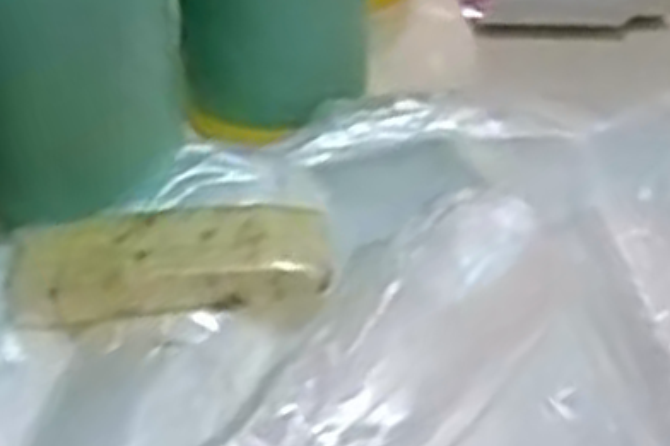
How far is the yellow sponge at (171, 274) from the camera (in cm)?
71.3
